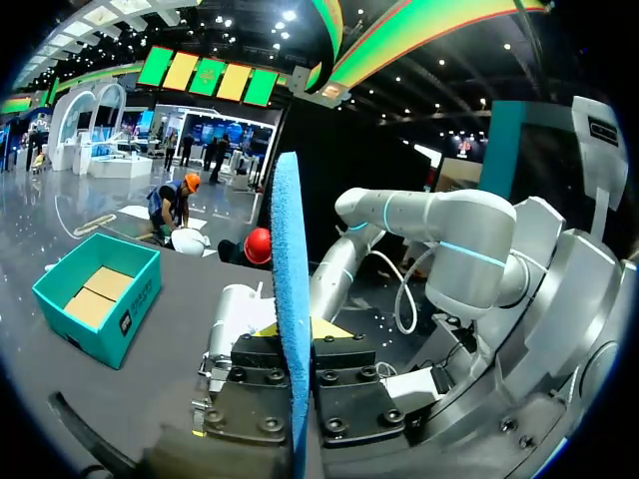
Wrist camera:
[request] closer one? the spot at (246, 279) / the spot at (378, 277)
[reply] the spot at (246, 279)
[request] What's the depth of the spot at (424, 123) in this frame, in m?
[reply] approximately 5.99 m
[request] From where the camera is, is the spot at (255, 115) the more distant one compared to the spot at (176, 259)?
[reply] yes
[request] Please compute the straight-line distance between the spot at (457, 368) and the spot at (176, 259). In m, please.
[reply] approximately 1.43 m
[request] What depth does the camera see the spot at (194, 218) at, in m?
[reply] approximately 3.14 m
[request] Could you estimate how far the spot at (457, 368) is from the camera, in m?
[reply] approximately 0.71 m
